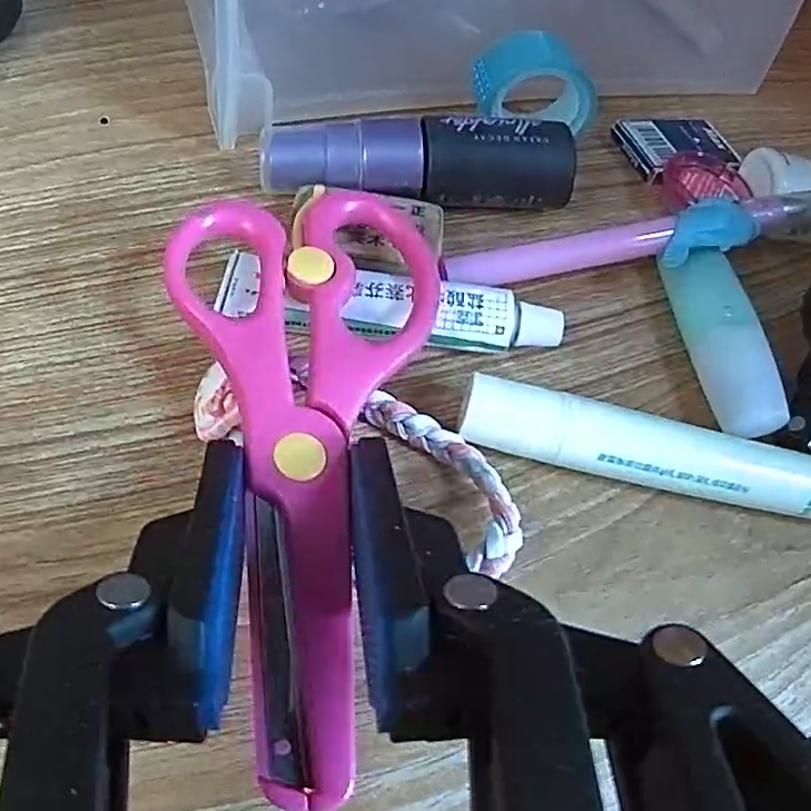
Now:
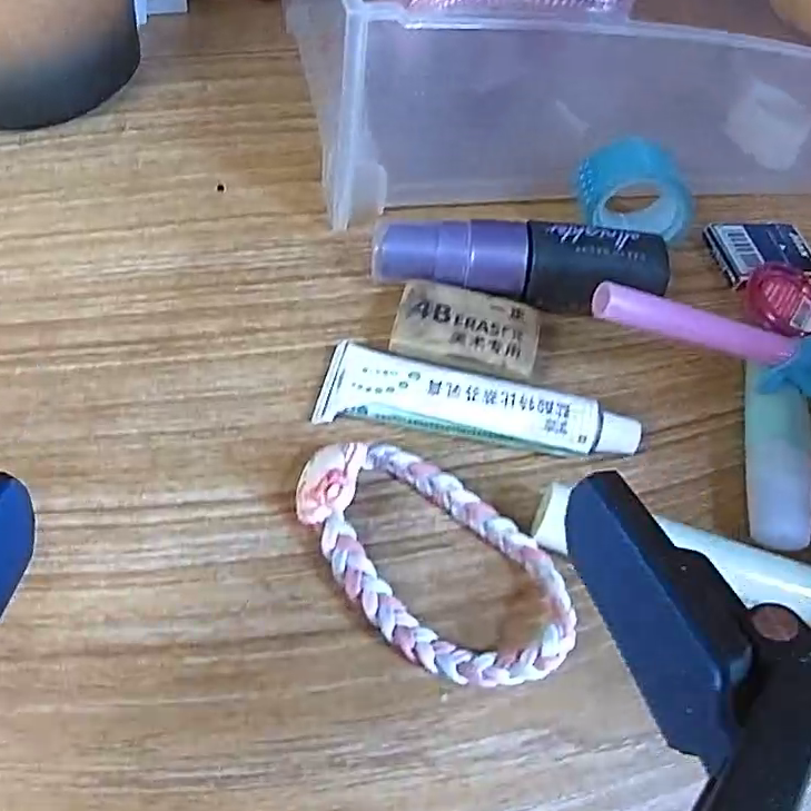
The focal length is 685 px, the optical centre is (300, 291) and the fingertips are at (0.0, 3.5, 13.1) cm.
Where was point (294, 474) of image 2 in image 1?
[190, 392]
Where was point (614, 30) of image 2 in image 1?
out of view
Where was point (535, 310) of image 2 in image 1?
[438, 208]
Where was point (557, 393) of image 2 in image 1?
[468, 284]
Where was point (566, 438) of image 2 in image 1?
[483, 331]
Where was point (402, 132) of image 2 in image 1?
[283, 40]
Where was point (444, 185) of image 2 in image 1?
[336, 97]
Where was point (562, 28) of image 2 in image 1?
out of view
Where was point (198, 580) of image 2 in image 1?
[96, 515]
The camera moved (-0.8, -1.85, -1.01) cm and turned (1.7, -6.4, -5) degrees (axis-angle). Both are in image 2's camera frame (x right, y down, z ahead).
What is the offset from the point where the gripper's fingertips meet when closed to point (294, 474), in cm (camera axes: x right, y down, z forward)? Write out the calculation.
Match in image 1: (190, 392)
Lens distortion: small
With the camera's turn undone = (190, 392) rotated by (-1.7, 6.4, 5) degrees = (258, 405)
Parallax in y = 405 - 474 = -69 px
Pixels from centre = 405 - 291 = 114 px
Depth = (focal length * move down - pixels from centre * move ahead) / parallax = (685 * (-1.85) - 114 * (-1.01)) / (-69) = (-1267.25 - (-115.14)) / (-69) = -1152.11 / (-69) = 16.7 cm
Right of the camera = (x - centre x) * depth / focal length = (294 - 300) * 16.7 / 685 = -0.1 cm
Down from the camera = (y - centre y) * depth / focal length = (474 - 291) * 16.7 / 685 = 4.5 cm
Offset = (right, down, depth) - fingertips = (-0.1, 4.5, 16.7) - (0.0, 3.5, 13.1) = (-0.1, 1.0, 3.6) cm
If I closed now, would that point be between the fingertips? no
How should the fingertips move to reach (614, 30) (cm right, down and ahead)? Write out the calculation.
Match in image 1: out of view, so can't triangulate
Estimated depth: about 17.0 cm
Right of the camera: about 8.9 cm
Down from the camera: about -7.4 cm
Offset = (right, down, depth) - fingertips = (8.9, -7.4, 17.0) - (0.0, 3.5, 13.1) = (8.9, -10.9, 3.9) cm
If I closed now, would that point be between the fingertips? no
